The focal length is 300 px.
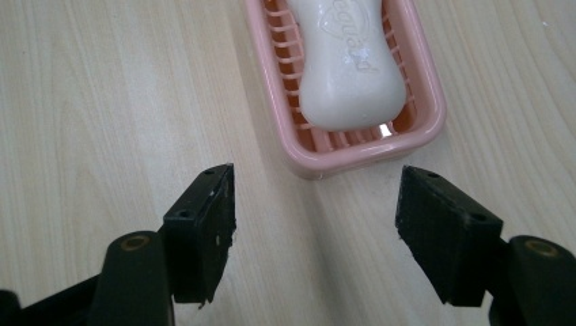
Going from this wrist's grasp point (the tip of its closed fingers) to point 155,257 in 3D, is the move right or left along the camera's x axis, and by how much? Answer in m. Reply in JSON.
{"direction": "left", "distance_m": 0.036}

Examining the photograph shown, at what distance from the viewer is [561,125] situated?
0.178 metres

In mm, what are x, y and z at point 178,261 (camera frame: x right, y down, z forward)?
(-26, 23, 70)

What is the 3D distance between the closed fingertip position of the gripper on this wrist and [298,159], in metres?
0.032

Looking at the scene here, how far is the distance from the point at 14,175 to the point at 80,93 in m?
0.063

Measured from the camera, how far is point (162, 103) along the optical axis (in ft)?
0.591

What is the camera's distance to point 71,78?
18.3cm

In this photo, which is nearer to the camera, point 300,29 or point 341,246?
point 300,29

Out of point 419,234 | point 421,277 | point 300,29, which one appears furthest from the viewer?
point 421,277

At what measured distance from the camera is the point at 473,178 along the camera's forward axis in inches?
6.84

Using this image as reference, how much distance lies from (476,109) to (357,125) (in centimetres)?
9.2

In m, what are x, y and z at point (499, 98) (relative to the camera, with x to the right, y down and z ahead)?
(0.130, -0.039, 0.180)

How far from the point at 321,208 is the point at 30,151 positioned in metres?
0.178

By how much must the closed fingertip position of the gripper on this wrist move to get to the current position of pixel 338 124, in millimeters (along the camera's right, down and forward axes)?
(15, -25, 26)

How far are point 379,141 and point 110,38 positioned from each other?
176mm

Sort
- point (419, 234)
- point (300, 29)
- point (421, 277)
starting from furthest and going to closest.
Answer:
point (421, 277) → point (300, 29) → point (419, 234)

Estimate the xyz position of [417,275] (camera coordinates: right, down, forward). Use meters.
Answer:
(0.074, 0.064, 0.167)

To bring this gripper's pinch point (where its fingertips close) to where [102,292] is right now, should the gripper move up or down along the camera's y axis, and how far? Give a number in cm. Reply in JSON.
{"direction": "down", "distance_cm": 1.7}

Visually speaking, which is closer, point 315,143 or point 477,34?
point 315,143

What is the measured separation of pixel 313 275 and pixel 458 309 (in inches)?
3.29

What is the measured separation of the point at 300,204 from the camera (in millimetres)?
172

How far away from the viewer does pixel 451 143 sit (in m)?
0.176

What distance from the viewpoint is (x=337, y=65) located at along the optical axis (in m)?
0.133

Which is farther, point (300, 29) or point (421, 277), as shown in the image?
point (421, 277)

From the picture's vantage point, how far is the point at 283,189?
174 mm

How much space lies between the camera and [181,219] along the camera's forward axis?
0.067 meters

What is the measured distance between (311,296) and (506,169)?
0.449 ft
